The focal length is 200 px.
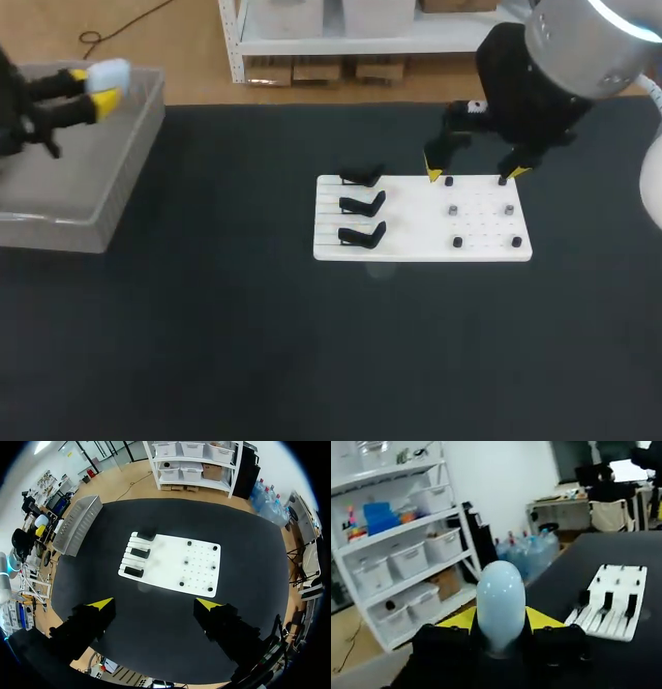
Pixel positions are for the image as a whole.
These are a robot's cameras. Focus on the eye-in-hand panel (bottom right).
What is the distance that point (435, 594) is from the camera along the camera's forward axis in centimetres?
162.9

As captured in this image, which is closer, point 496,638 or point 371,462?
point 496,638

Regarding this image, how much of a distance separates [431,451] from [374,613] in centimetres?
168.1

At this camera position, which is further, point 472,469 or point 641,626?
point 472,469

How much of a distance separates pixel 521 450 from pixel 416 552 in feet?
7.737

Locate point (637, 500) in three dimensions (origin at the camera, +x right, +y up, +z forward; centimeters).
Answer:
(183.0, 76.5, 196.9)

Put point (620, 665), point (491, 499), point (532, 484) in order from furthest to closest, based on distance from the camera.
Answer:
point (532, 484), point (491, 499), point (620, 665)

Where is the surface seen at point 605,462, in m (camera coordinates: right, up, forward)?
(1.677, 1.512, 2.358)

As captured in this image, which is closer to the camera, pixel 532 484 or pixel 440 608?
pixel 440 608

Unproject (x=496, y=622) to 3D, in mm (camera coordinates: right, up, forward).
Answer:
(0, -27, 88)

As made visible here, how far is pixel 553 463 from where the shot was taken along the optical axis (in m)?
2.988

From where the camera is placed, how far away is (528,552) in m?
2.011

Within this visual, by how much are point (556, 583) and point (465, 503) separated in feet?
5.753

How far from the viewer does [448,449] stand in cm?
194.0

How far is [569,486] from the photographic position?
282.9cm

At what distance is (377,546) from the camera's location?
1.601 m

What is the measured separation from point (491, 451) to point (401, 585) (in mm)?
2062

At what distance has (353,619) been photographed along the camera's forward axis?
82.19 inches

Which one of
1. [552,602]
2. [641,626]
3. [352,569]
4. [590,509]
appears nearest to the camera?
[641,626]

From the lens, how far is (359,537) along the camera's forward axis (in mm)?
1175

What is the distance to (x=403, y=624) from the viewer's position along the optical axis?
1.442 metres

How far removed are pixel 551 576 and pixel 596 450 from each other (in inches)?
110.94

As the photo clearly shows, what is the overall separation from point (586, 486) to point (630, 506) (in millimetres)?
752
